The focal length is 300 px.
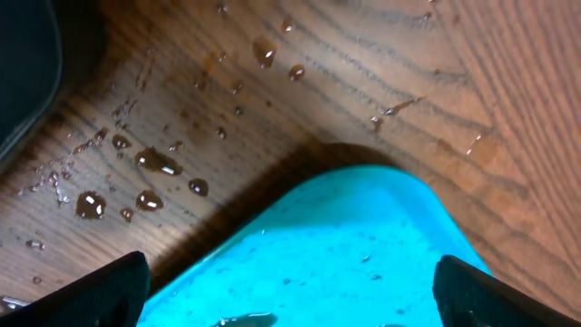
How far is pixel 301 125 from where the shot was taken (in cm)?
12.8

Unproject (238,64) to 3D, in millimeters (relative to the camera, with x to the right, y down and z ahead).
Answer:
(-21, -38, 114)

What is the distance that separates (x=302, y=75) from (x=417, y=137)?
0.204 feet

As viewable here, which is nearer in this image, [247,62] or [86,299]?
[86,299]

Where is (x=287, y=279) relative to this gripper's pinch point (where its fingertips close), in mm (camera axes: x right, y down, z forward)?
(-1, 28, 64)

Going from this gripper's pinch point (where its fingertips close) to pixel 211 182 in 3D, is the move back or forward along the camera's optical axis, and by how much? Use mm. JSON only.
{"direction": "forward", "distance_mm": 38}

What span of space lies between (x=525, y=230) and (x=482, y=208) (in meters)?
0.038

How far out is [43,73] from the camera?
101 millimetres

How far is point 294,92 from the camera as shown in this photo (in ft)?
0.398

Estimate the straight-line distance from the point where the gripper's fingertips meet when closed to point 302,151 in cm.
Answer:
5.5

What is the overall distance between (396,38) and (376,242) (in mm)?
100

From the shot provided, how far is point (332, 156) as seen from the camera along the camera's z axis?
136mm

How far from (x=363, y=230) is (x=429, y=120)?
0.205 feet

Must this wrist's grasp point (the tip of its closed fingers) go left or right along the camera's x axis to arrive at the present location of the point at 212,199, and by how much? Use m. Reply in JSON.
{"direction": "left", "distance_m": 0.035}

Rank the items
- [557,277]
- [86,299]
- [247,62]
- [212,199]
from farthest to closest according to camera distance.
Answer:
[557,277]
[212,199]
[247,62]
[86,299]

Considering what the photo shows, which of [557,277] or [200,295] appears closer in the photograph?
[200,295]

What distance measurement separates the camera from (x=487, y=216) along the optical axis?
0.165 metres

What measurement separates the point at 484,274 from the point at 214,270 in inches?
4.64

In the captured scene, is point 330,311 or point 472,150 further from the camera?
point 330,311

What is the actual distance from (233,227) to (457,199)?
0.119 metres

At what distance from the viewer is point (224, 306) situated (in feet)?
0.528

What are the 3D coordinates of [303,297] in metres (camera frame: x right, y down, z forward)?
(0.007, 0.075, 0.166)

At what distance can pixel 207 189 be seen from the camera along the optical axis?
0.134m

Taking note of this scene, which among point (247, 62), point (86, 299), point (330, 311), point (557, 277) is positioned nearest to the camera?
point (86, 299)

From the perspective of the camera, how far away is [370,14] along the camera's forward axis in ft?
0.371

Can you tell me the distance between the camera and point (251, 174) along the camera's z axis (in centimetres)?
13.4

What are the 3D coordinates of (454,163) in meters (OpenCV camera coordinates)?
(0.082, 0.000, 0.147)
